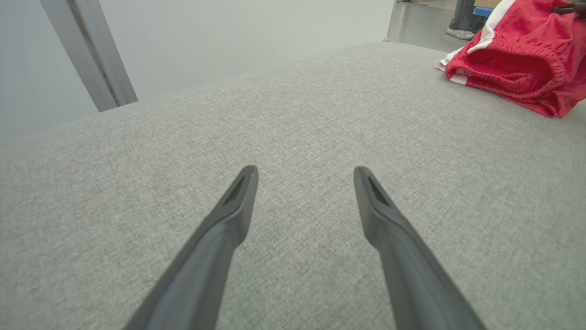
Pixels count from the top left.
(1) What is the distance between the spot at pixel 545,190 and the spot at pixel 471,283, measured point to point? In metres, please. Roughly is fine. Number only.
Solution: 0.11
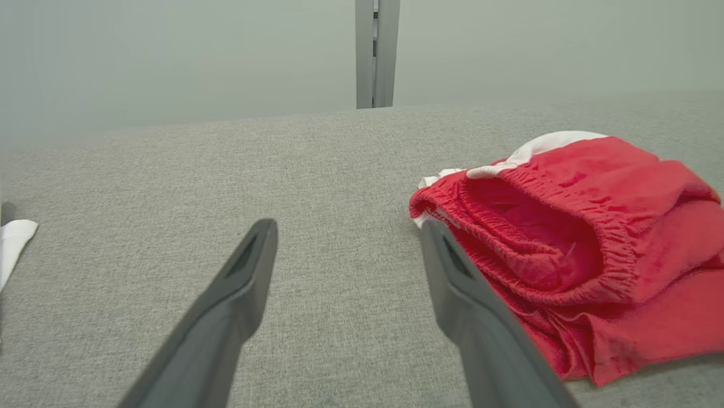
(2) What is the distance between the spot at pixel 360,138 and the spot at pixel 543,334, measured point to point? In metres, please. Roughly is fine. Number only.
Solution: 0.22
